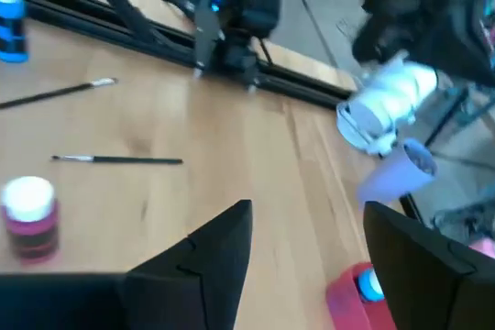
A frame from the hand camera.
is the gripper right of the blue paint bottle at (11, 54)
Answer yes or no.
Yes.

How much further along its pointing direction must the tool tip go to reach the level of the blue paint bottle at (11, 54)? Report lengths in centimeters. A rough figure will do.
Around 28 cm to go.

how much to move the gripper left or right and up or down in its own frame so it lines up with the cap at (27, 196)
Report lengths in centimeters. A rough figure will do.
The sideways and vertical offset from the gripper's axis to the cap at (27, 196) is 19 cm left and 4 cm down.

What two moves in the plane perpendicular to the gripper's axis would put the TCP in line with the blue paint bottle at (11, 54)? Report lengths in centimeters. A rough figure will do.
It's 34 cm left and 5 cm up in the gripper's frame.

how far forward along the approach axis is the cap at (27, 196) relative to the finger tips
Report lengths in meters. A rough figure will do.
0.09 m from the fingertips.

